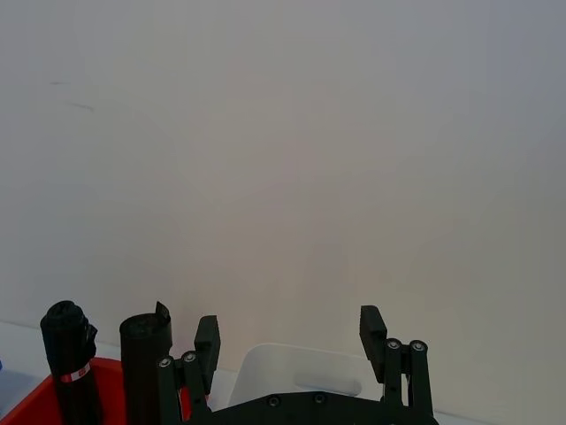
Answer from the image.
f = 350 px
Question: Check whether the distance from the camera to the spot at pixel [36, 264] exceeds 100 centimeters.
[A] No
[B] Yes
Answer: A

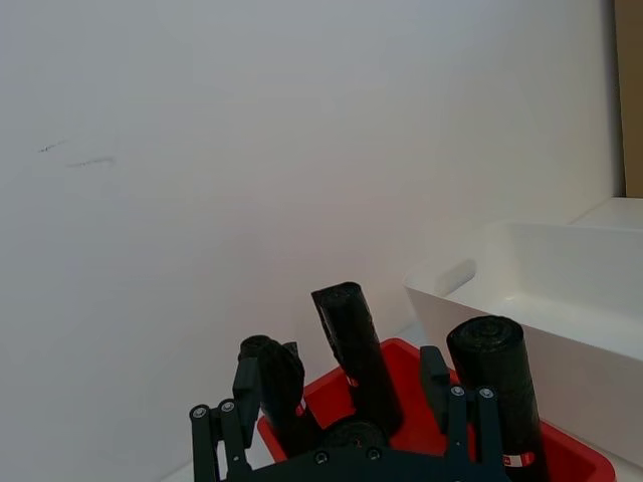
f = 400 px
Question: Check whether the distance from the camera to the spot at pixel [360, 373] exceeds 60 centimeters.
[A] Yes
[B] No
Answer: B

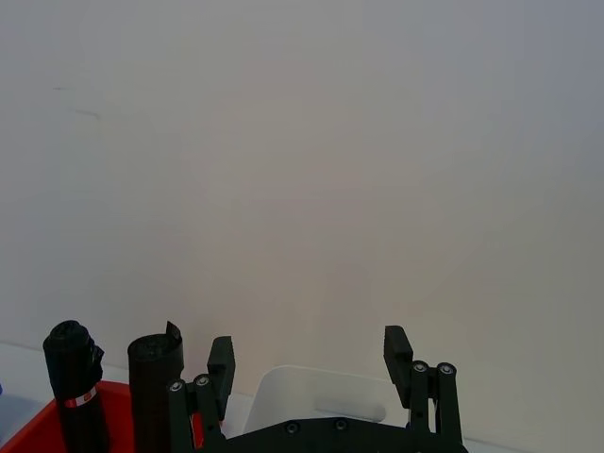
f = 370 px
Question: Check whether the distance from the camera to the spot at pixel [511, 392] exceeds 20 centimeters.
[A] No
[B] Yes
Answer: B

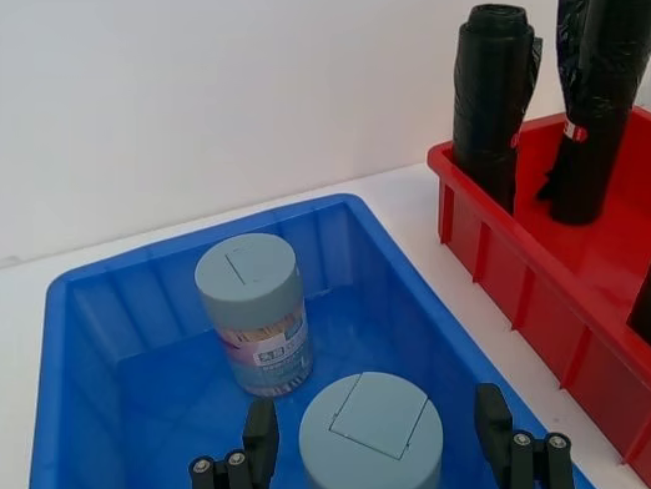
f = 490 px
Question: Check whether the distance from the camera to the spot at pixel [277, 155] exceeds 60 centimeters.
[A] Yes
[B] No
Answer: B

